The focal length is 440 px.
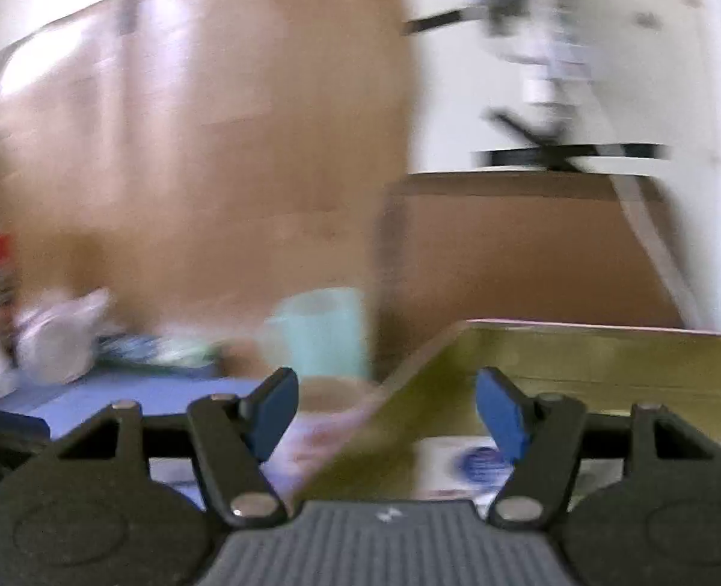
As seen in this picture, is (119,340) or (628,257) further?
(119,340)

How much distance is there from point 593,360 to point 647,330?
2.28 inches

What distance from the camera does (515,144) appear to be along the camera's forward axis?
0.47 metres

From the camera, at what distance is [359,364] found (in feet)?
1.53

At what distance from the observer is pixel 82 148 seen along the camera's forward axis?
0.56m

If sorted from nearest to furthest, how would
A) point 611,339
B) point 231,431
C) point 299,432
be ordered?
point 231,431
point 299,432
point 611,339

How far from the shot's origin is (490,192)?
18.21 inches

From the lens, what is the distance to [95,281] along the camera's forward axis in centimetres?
60.3

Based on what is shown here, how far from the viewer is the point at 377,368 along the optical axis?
0.51 m

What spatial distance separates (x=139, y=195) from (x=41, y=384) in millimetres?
289

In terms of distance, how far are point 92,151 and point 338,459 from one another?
1.935 ft

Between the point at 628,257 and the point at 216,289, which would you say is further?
the point at 216,289

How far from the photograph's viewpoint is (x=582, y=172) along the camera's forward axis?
45.3cm

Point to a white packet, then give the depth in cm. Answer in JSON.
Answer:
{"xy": [477, 465], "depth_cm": 26.5}

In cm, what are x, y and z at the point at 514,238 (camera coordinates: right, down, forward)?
(16.4, -5.8, 45.8)

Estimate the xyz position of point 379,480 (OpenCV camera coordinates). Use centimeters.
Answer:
(1.1, 12.0, 27.0)

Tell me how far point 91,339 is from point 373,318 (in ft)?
1.24

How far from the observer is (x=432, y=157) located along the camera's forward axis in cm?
49.0

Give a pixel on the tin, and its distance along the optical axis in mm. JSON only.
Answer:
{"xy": [610, 360], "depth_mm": 363}
